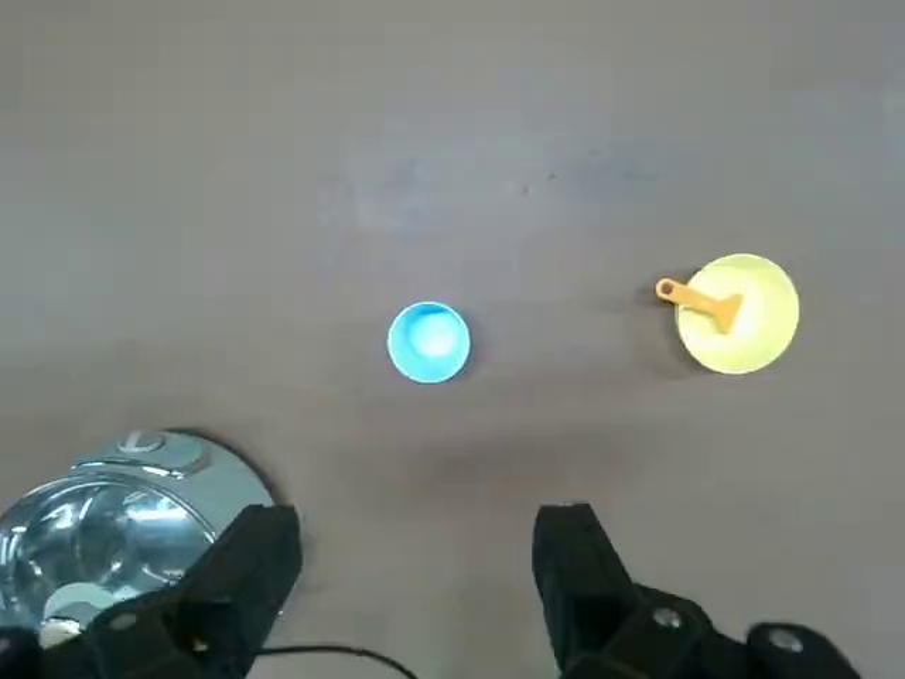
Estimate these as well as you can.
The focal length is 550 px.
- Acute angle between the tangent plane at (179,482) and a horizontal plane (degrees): 78
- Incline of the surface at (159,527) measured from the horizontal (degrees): 5
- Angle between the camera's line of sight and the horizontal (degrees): 83
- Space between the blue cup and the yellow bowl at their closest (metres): 0.21
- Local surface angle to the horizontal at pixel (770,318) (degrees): 70
